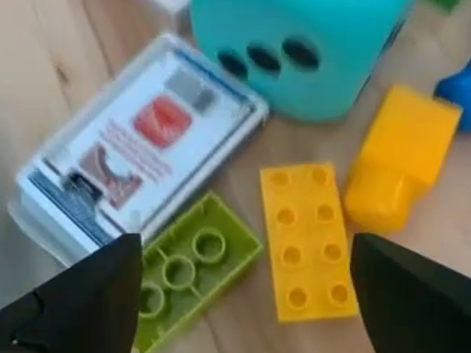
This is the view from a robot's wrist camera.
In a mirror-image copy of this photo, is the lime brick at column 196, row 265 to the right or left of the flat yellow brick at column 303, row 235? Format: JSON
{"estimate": "right"}
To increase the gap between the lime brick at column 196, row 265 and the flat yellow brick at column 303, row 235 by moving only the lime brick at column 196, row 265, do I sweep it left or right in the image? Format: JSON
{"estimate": "left"}
